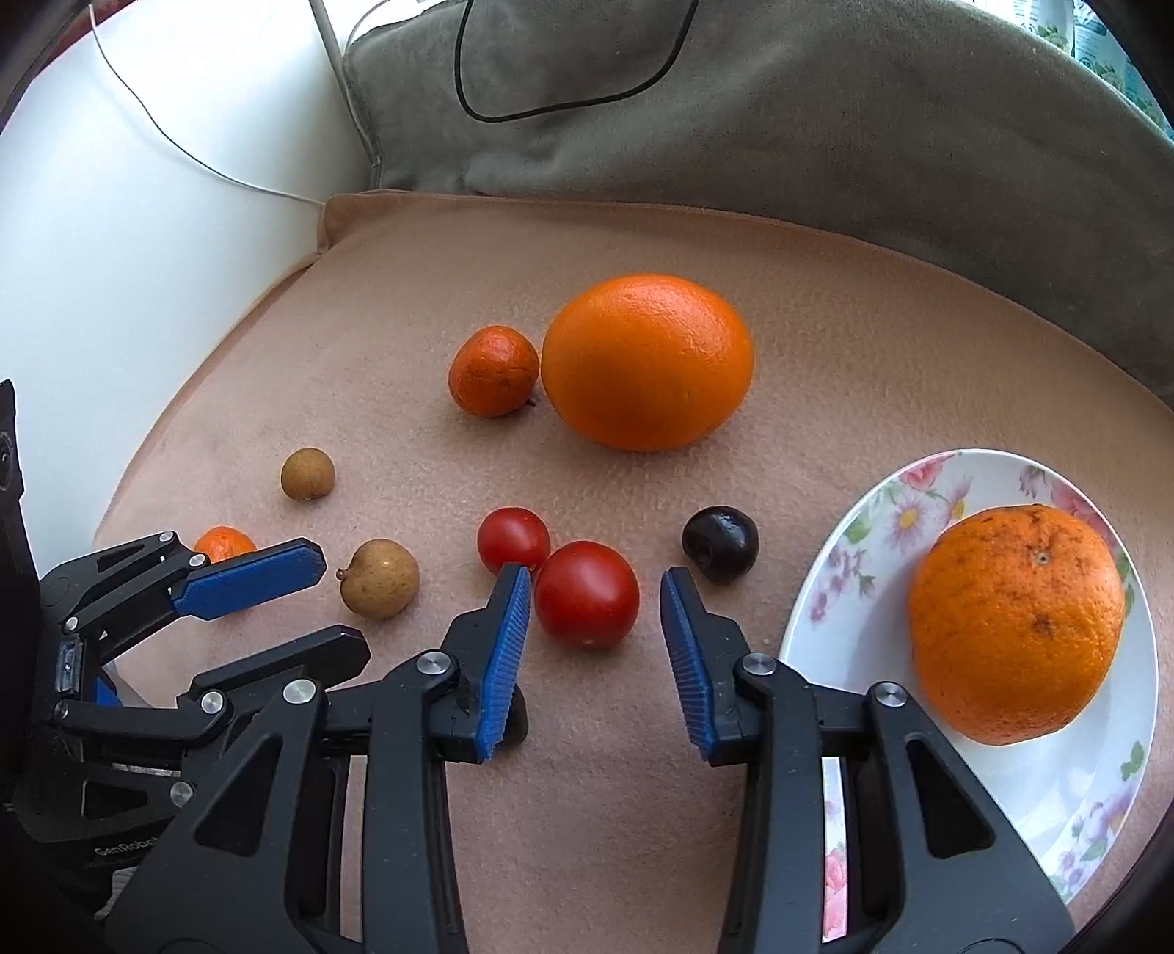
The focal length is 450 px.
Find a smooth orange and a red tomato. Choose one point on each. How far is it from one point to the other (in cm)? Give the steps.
Smooth orange: pixel (646, 362), depth ≈ 13.8 cm
Red tomato: pixel (585, 591), depth ≈ 12.2 cm
Offset across the image ≈ 6.9 cm
Depth offset = 13.8 - 12.2 = 1.6 cm
Total distance = sqrt(offset across the image^2 + depth offset^2) = sqrt(6.9^2 + 1.6^2) = 7.1 cm
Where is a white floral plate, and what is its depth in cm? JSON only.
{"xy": [853, 617], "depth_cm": 10.8}
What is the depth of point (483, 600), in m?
0.15
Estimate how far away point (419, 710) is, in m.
0.06
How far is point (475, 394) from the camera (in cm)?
18.2
